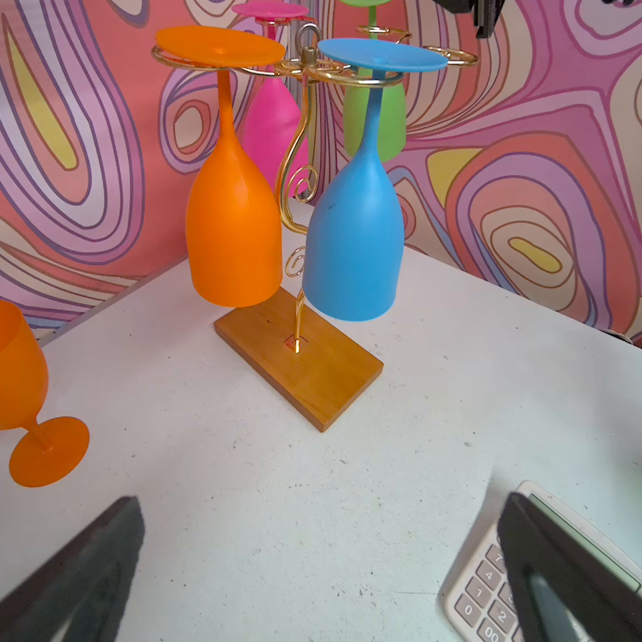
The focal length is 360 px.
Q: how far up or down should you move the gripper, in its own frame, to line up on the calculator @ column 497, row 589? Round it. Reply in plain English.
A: Go 25 cm down.
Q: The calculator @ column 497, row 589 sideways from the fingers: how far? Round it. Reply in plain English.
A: Just about 16 cm to the right.
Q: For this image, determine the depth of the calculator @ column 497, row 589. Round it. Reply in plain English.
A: It's 31 cm away.
